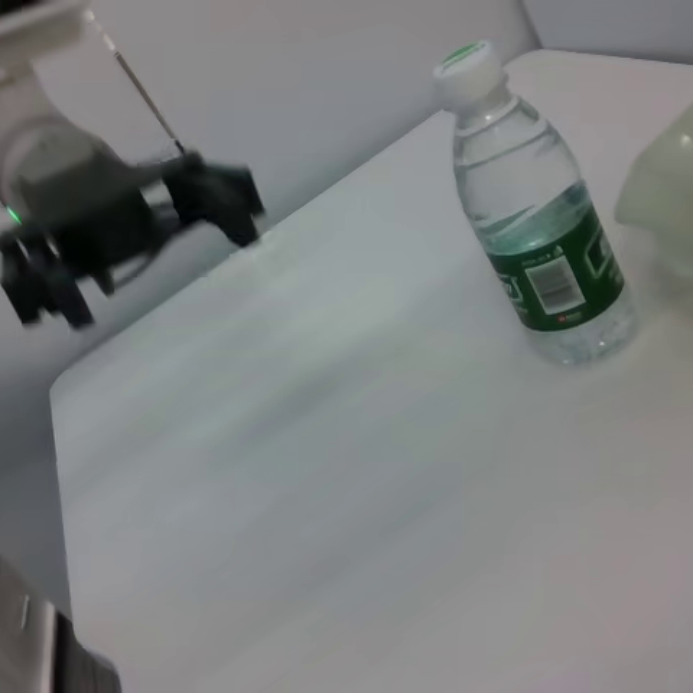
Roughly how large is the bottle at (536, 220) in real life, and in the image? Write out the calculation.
Real size ~ 17.9 cm
Edges: (453, 54), (604, 356)
Size in pixels = sqrt((604 - 453)**2 + (356 - 54)**2) = 338 px
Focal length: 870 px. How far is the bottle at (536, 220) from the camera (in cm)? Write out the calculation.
Distance = focal length * real size / size in pixels = 870 * 17.9 / 338 = 46.1 cm
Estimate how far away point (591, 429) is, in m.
0.441
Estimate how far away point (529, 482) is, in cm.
43.5
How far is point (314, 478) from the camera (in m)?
0.525
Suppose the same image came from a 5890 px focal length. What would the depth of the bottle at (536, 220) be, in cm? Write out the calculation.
Distance = focal length * real size / size in pixels = 5890 * 17.9 / 338 = 311.9 cm
